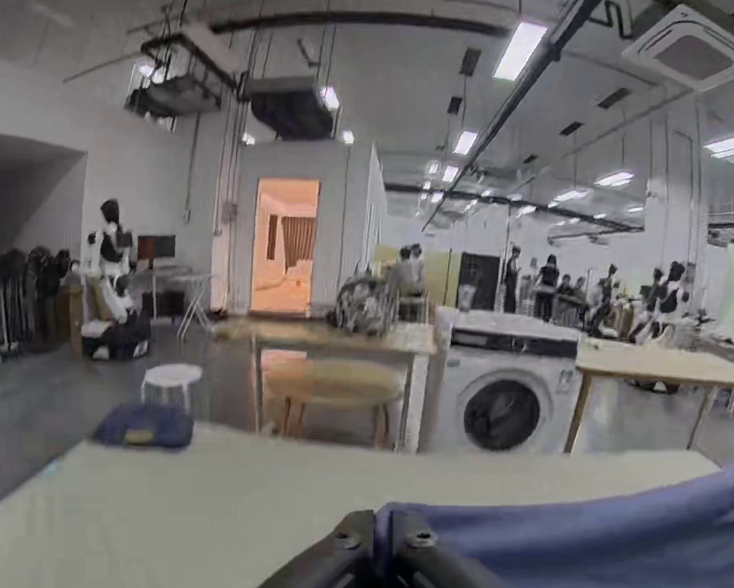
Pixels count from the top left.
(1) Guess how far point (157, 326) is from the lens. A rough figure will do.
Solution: 16 feet
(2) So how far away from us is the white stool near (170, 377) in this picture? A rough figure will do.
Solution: 6 feet
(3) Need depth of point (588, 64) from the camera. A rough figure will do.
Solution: 17 feet
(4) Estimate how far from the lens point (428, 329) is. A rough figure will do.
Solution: 6 feet
